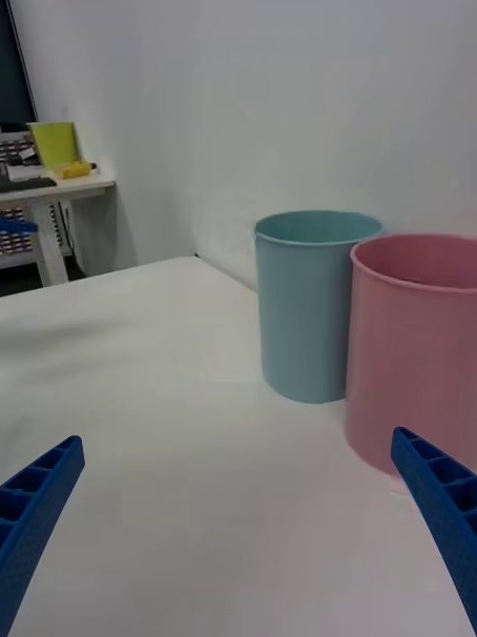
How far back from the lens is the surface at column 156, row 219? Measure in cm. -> 135.7 centimeters from the camera.
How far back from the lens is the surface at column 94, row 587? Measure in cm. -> 34.5 centimeters from the camera.
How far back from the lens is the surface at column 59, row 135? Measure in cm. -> 207.8 centimeters from the camera.
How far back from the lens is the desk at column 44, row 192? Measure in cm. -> 162.2 centimeters from the camera.
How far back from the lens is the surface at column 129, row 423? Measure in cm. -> 53.4 centimeters from the camera.
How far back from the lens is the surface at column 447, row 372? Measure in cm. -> 36.4 centimeters from the camera.
